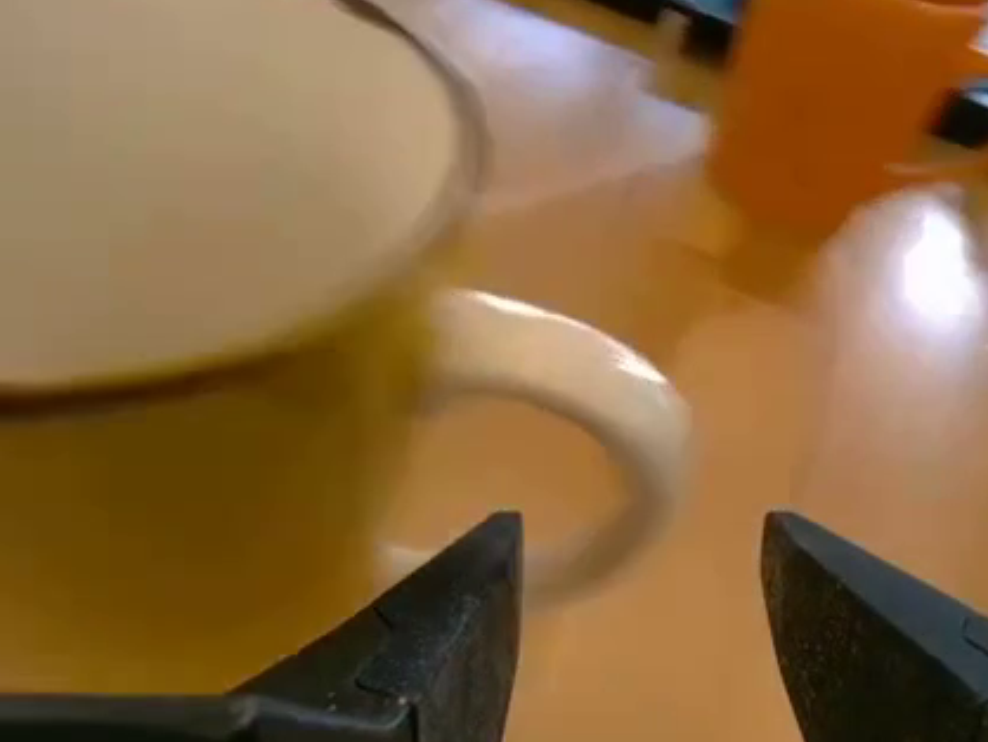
[request] In the left-right direction, how far is the orange mug at column 845, row 93 from the fingers?
[reply] Right 8.9cm
[request] What is the projected distance from the fingertips to the orange mug at column 845, row 93 along the approach direction?
[reply] 20.1cm
